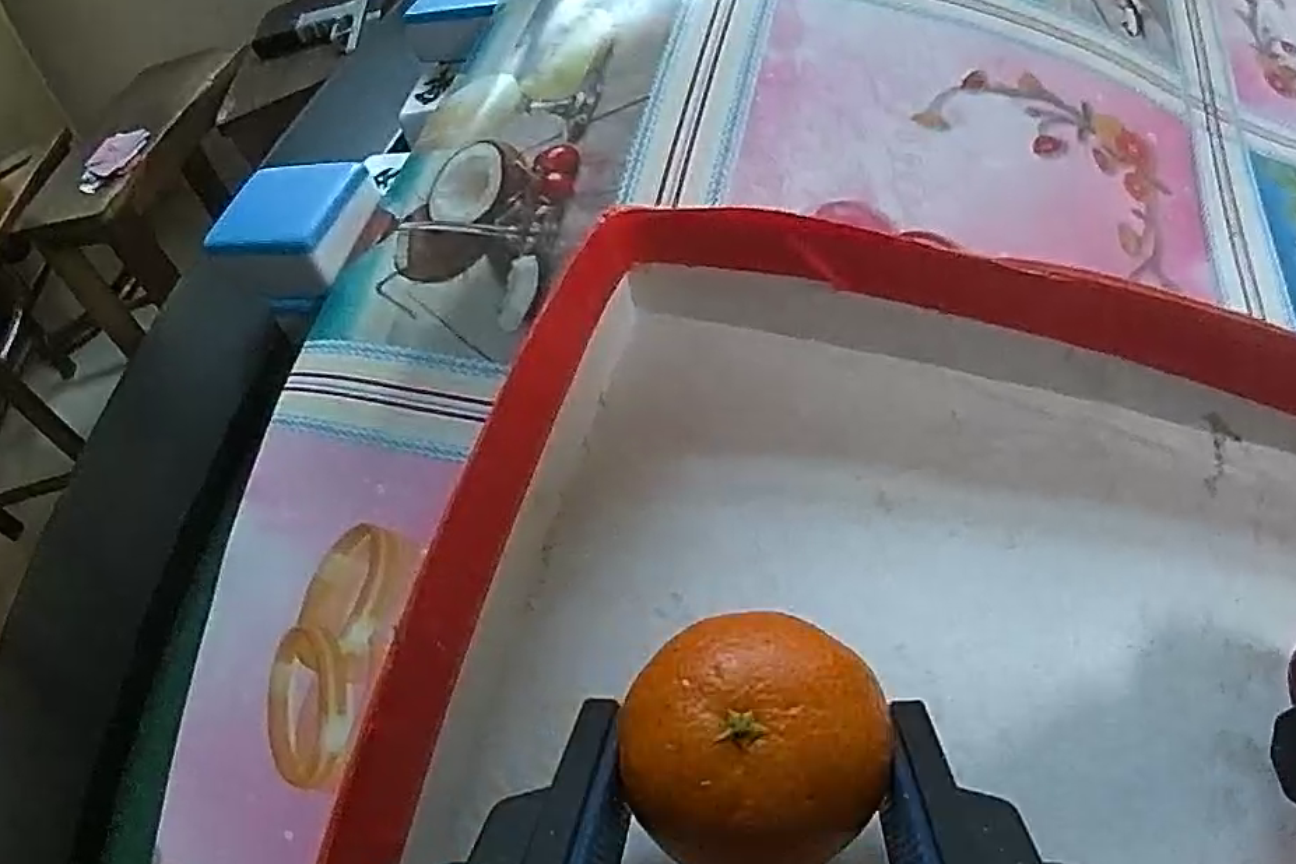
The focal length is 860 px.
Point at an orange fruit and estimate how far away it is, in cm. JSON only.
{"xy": [751, 738], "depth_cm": 9.8}
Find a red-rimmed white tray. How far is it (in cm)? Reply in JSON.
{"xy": [1078, 505], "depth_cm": 15.6}
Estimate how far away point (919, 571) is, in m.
0.152
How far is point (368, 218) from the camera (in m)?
0.192
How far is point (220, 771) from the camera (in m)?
0.140
